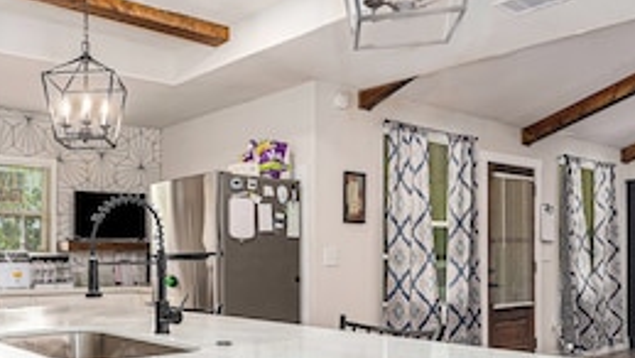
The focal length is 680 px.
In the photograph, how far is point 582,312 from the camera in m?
7.89

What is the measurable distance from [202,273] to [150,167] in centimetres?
209

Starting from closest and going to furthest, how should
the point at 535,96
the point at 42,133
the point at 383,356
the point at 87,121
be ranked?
the point at 383,356 → the point at 87,121 → the point at 42,133 → the point at 535,96

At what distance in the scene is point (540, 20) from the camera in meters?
4.13

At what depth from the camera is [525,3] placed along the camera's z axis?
3871 mm

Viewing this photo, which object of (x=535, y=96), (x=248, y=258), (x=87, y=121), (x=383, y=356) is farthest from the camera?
(x=535, y=96)

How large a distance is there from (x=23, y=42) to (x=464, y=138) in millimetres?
4104

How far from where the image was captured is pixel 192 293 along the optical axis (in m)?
4.60

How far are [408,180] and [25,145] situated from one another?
10.4 ft

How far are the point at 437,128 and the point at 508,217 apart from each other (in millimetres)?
1443

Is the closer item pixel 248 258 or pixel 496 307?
pixel 248 258

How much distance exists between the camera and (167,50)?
4.91 meters

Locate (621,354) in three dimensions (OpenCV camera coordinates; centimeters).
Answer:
(329, 200, 827)

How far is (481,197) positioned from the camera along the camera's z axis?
6.90m

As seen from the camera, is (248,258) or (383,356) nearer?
(383,356)

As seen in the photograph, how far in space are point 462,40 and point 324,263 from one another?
178cm

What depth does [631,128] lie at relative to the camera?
8.52 meters

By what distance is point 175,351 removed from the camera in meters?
1.88

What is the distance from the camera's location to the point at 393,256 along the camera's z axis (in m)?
5.70

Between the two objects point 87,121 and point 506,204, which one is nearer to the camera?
point 87,121

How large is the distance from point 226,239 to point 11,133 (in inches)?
86.4

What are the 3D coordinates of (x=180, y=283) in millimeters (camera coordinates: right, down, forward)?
(-974, 734, 4668)

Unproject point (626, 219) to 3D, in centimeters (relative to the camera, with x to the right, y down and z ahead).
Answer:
(359, 55, 913)
